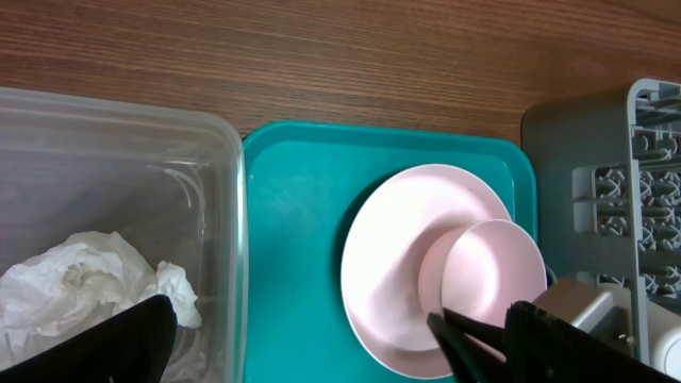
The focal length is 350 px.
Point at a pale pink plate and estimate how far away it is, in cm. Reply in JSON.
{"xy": [433, 200], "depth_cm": 32.6}
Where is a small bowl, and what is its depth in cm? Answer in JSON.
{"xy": [483, 271], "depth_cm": 33.7}
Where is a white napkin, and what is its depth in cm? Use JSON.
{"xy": [75, 285], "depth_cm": 19.0}
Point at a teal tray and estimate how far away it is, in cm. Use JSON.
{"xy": [317, 164], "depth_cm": 29.5}
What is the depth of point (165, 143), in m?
0.252
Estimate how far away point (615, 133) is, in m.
0.290
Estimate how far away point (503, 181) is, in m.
0.360
